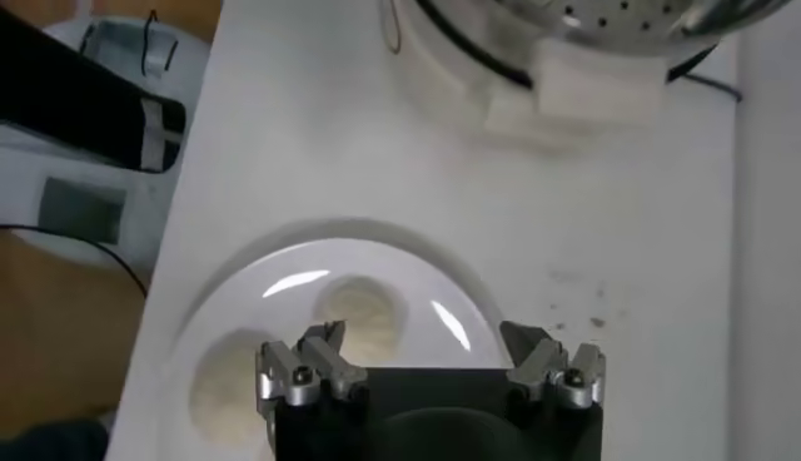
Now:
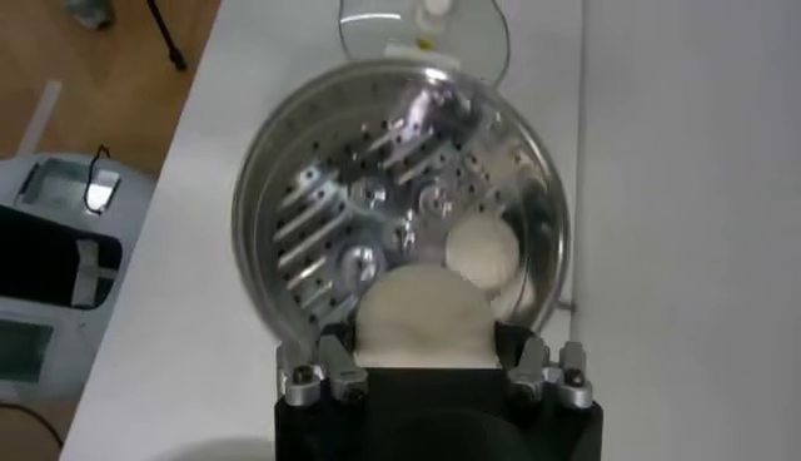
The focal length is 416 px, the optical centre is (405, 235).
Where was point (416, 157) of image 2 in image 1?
out of view
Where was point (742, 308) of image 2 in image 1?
out of view
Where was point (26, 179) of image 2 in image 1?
[83, 41]
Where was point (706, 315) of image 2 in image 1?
out of view
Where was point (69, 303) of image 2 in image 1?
[139, 166]
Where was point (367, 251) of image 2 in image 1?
out of view
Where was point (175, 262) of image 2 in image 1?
[268, 29]
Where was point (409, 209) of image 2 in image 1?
out of view
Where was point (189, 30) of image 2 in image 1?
out of view
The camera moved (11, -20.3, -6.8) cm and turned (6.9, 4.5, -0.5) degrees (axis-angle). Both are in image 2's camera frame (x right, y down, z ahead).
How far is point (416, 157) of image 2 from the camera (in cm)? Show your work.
In image 1: out of view, so can't triangulate
Depth by eye: about 44.2 cm
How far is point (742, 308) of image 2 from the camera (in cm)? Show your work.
In image 1: out of view, so can't triangulate
Depth by eye: about 35.5 cm
